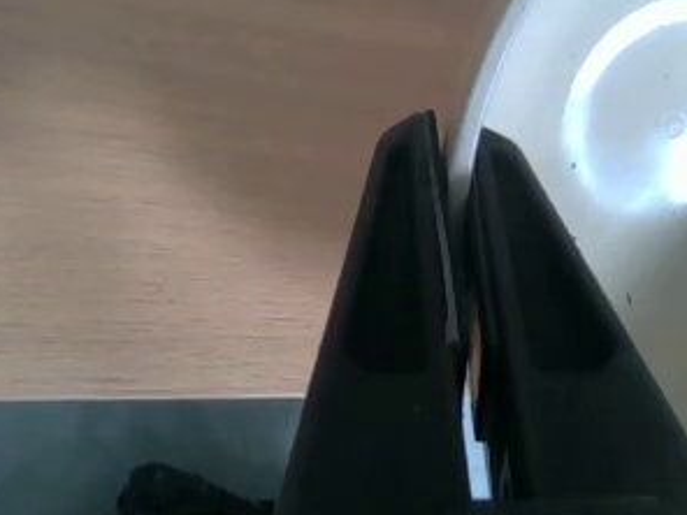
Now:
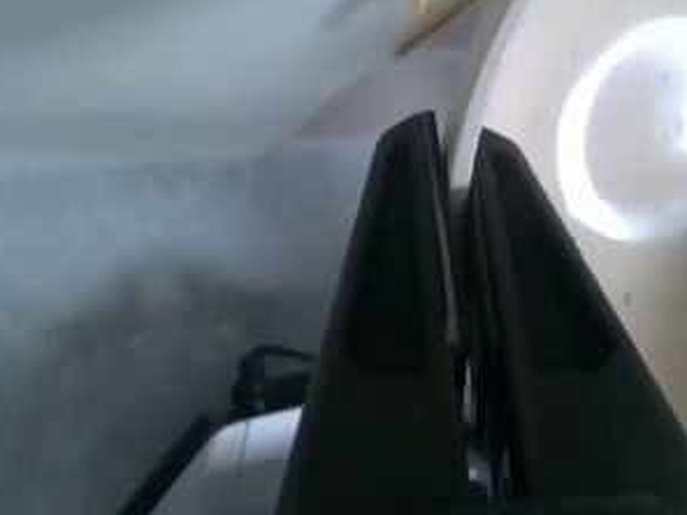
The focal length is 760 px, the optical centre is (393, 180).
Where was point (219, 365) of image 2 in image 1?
[106, 475]
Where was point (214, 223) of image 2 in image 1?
hidden
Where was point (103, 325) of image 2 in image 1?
out of view
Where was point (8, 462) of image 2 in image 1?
out of view
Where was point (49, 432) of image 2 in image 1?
out of view
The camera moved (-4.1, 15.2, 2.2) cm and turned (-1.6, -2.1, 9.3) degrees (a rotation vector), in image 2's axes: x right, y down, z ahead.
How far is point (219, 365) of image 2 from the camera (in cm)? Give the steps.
Same point in image 1: (106, 475)
Lens distortion: small
Without the rotation = (106, 475) rotated by (1.6, 2.1, -9.3) degrees = (189, 487)
Parallax in y = 487 - 365 = 122 px
Pixels from centre = 487 - 180 = 307 px
Depth = (focal length * move down - pixels from centre * move ahead) / parallax = (760 * 15.2 - 307 * 2.2) / 122 = (11552 - 675.4) / 122 = 10876.6 / 122 = 89.2 cm
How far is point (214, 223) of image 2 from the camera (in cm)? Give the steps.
Same point in image 1: hidden, so can't triangulate
Depth by eye: about 89.8 cm
